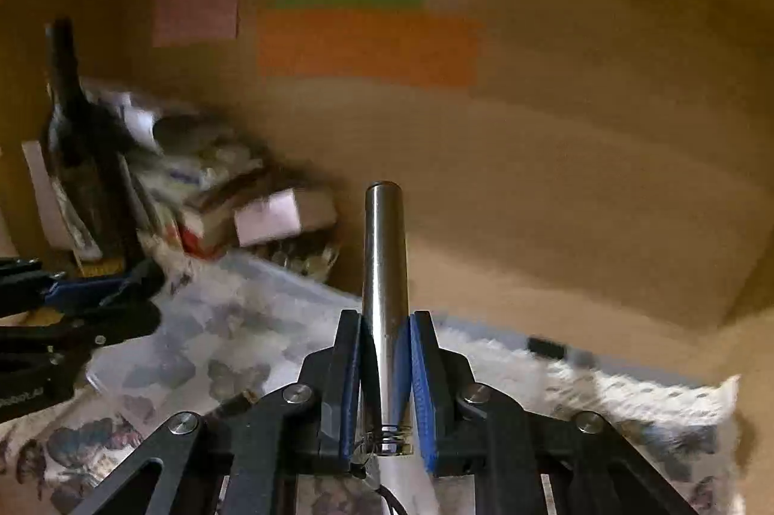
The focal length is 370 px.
[request] After a horizontal flip of the image, would the shiny metal cylinder at x=385, y=364 sit on the left side of the dark bottle at x=69, y=140?
[1] no
[2] yes
[reply] [2]
[request] Scanning the image like a line of English text, which would you come to first, the dark bottle at x=69, y=140 or the shiny metal cylinder at x=385, y=364?
[1] the dark bottle
[2] the shiny metal cylinder
[reply] [1]
